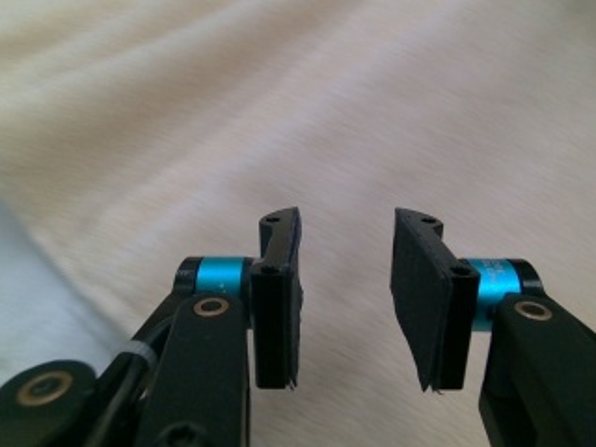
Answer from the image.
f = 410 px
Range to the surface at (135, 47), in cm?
About 23 centimetres
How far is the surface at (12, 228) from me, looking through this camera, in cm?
About 17 centimetres
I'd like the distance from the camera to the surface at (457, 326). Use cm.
About 7 centimetres
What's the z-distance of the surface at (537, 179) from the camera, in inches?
About 7 inches
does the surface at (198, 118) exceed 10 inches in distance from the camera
No
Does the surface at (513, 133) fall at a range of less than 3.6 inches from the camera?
No
